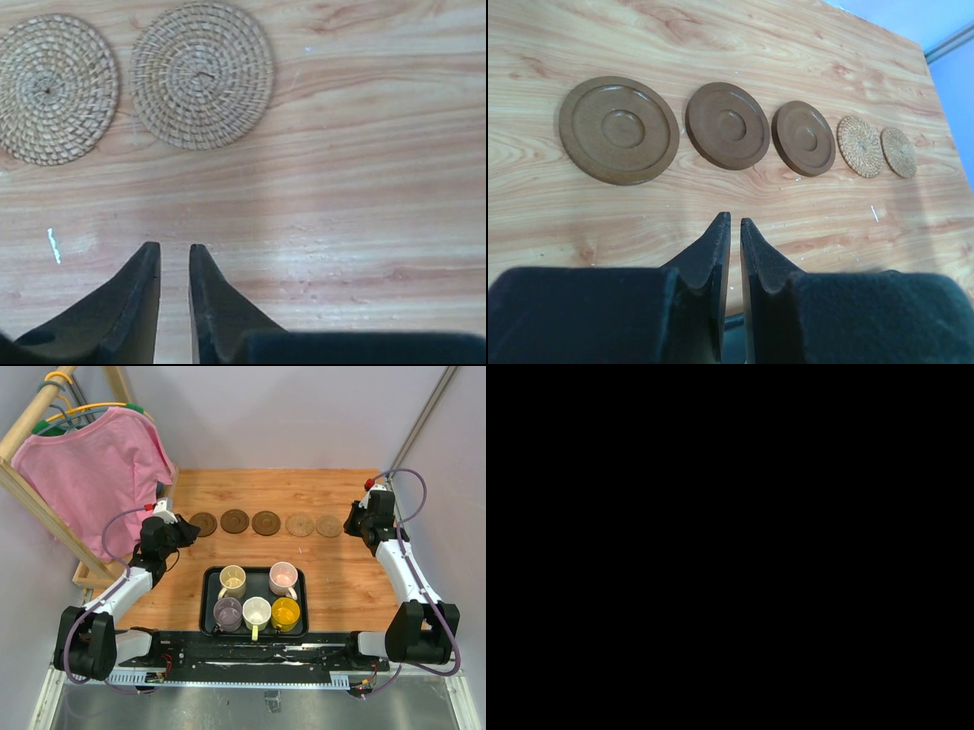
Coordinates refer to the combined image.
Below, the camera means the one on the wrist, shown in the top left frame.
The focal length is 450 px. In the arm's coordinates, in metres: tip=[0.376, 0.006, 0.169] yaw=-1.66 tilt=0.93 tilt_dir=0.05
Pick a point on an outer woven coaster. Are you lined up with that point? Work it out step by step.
Outer woven coaster: pixel (202, 72)
Spot straight below the gripper: (224, 236)
Offset right in the image ≈ -0.013 m
Offset up in the image ≈ 0.107 m
Image right, in the arm's axes = (cos(yaw), sin(yaw)) = (cos(-1.66), sin(-1.66)) = (-0.089, -0.996)
Image up, in the arm's axes = (-sin(yaw), cos(yaw)) = (0.996, -0.089)
Move = offset right × image right + offset up × image up = -0.013 × (-0.089, -0.996) + 0.107 × (0.996, -0.089) = (0.108, 0.003) m
New position = tip + move = (0.376, 0.006) + (0.108, 0.003) = (0.484, 0.009) m
Length of the move = √(0.108² + 0.003²) = 0.108 m
Lined up (within 0.02 m)? 0.108 ≥ 0.02, so no
